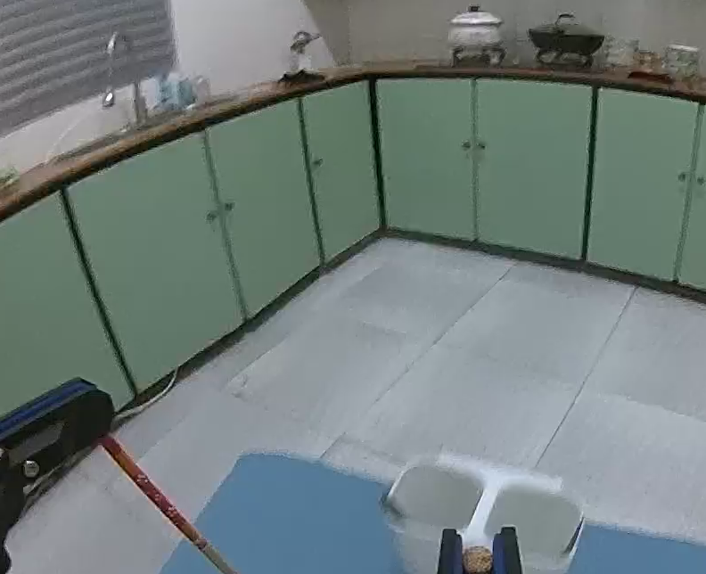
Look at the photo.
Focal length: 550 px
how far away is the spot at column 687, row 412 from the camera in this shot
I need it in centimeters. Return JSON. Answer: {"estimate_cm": 125.1}
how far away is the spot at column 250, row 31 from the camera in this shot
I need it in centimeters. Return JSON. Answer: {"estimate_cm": 231.4}
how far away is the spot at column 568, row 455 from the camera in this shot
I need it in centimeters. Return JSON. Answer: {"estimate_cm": 119.8}
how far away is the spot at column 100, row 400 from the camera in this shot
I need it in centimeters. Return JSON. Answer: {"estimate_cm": 16.7}
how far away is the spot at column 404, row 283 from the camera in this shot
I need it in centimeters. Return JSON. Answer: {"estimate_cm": 210.9}
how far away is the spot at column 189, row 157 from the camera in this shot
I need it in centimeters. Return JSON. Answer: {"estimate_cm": 162.3}
